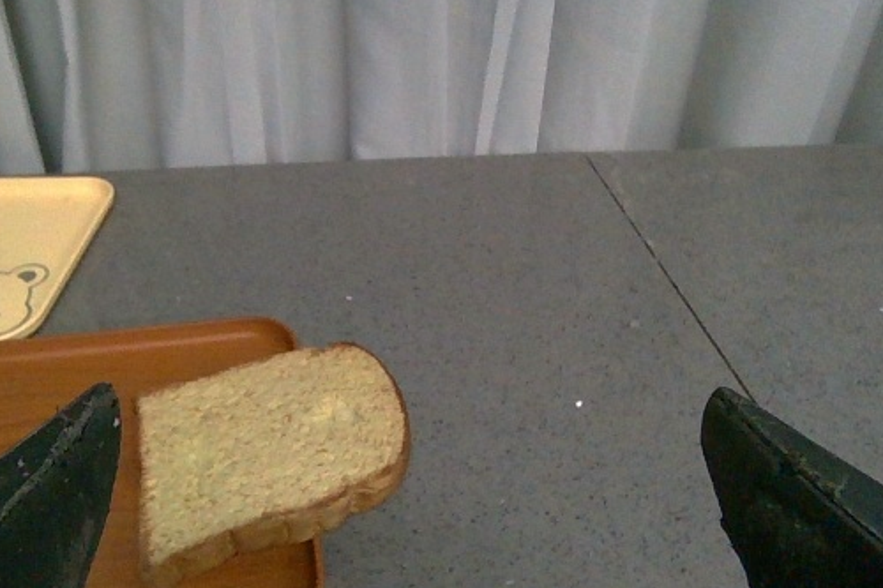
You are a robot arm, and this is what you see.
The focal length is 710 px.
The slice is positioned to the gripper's left.
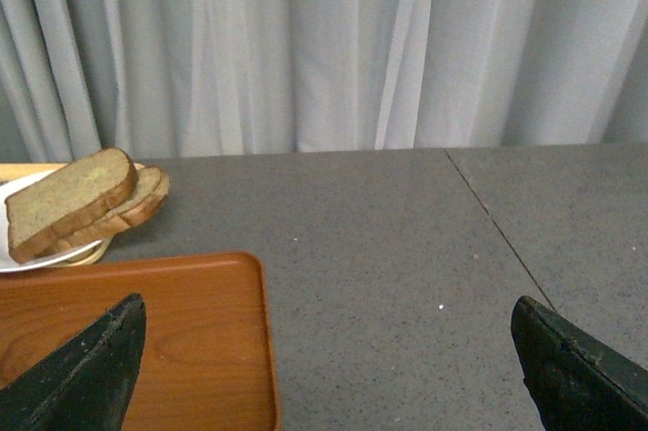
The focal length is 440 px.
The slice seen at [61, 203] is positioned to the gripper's left.
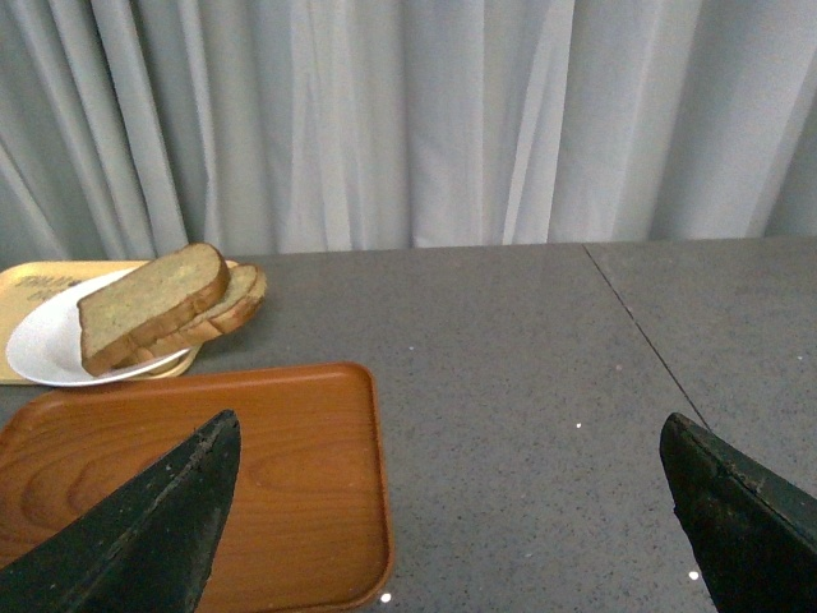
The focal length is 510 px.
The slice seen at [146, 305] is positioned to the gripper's left.
